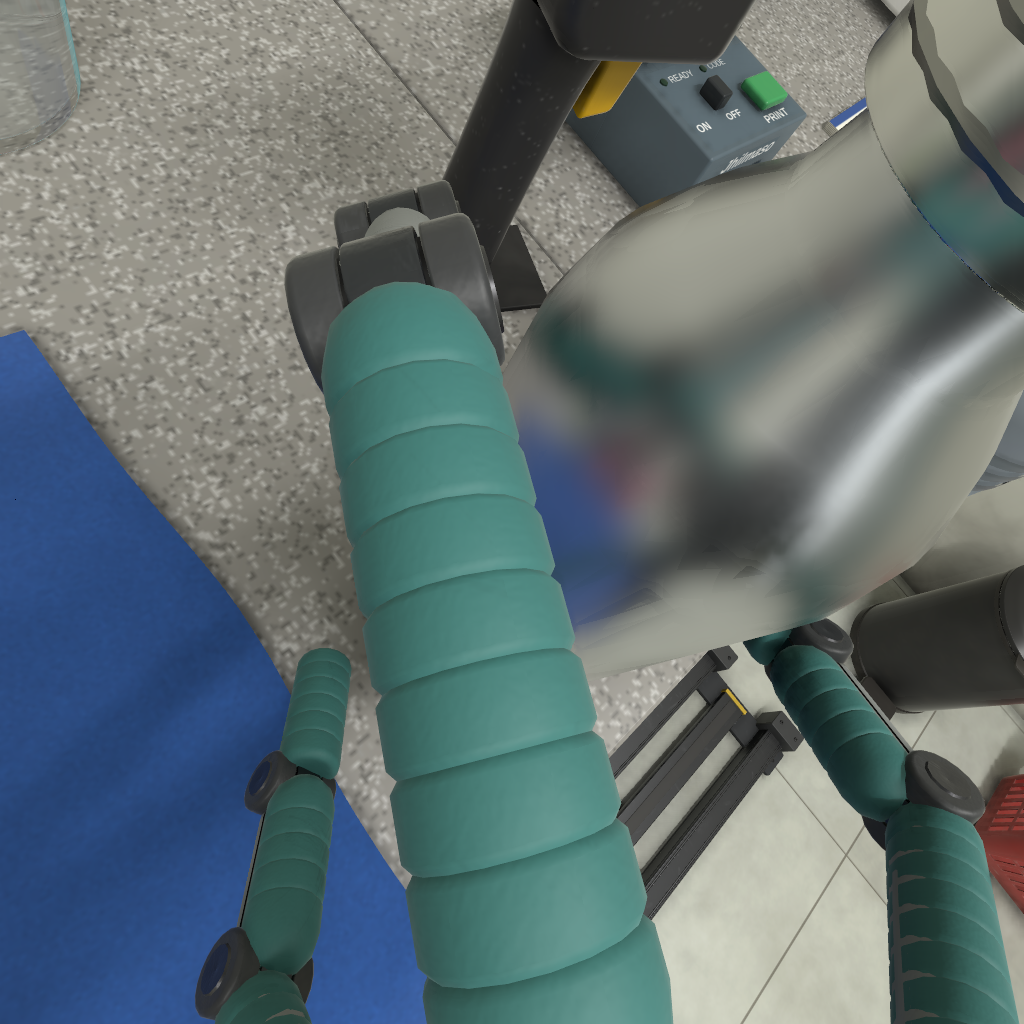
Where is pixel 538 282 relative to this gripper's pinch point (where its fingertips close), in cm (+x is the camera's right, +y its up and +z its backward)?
(2.0, 13.3, -19.3)

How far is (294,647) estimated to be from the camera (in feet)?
0.863

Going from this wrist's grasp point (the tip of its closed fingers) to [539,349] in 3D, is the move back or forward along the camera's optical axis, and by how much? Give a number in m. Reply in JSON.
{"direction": "back", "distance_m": 0.081}

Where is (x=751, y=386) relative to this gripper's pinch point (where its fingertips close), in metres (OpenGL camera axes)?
(0.031, 0.015, 0.105)

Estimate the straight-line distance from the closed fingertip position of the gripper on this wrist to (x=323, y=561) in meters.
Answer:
0.130

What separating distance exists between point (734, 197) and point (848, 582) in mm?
51

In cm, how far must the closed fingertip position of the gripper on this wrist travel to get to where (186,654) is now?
14.9

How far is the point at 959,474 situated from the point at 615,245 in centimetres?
5.2

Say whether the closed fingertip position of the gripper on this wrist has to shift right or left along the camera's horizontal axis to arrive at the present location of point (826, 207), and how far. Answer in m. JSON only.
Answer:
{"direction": "right", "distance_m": 0.037}

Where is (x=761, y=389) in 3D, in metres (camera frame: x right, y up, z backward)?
(0.028, 0.014, -0.071)

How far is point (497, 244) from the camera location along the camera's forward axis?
1.055 ft

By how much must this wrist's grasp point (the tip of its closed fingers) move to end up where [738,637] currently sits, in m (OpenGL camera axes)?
(0.040, -0.019, 0.075)

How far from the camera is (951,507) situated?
0.082m

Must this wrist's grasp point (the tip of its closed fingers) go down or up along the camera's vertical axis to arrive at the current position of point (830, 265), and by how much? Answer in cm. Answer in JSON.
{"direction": "up", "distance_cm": 2.6}

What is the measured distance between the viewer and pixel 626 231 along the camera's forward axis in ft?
0.292

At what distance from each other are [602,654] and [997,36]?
0.100 m

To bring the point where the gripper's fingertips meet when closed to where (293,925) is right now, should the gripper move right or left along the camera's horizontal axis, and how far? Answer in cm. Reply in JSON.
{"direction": "left", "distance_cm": 3.9}

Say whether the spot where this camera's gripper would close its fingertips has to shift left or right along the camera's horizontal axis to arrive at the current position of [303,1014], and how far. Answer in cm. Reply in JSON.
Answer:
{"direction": "left", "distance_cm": 3.4}

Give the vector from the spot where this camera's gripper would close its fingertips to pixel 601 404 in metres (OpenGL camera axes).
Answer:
(0.016, 0.015, 0.094)

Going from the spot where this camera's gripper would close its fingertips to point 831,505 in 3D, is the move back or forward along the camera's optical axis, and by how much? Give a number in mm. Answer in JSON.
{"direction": "back", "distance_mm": 101}
